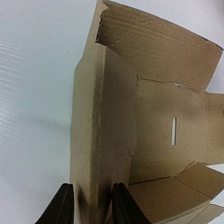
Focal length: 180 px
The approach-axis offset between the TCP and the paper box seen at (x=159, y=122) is 7.5 centimetres.
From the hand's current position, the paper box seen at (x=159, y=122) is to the right.
